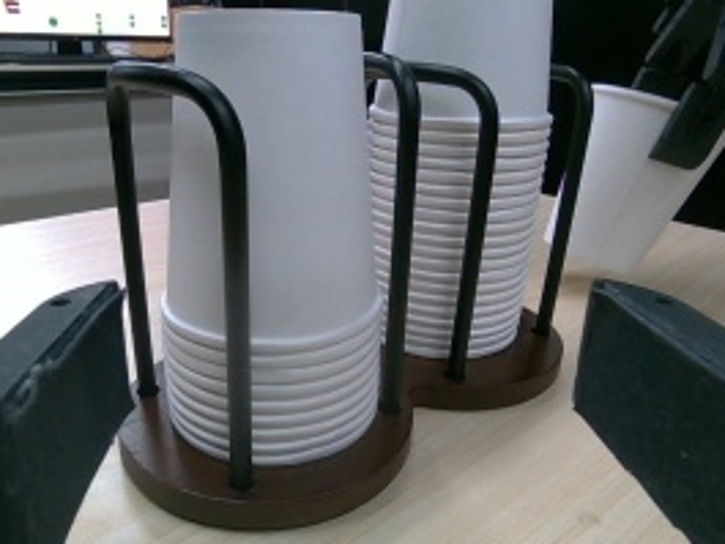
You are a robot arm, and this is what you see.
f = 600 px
### Depth difference? the spot at pixel (23, 23) vs. the spot at pixel (45, 88).
413 millimetres

### The spot at pixel (652, 214) closer than the spot at pixel (403, 455)? Yes or no?
no

### Does the camera see the spot at pixel (701, 31) from a shorter distance than the spot at pixel (258, 531)? Yes or no?
no

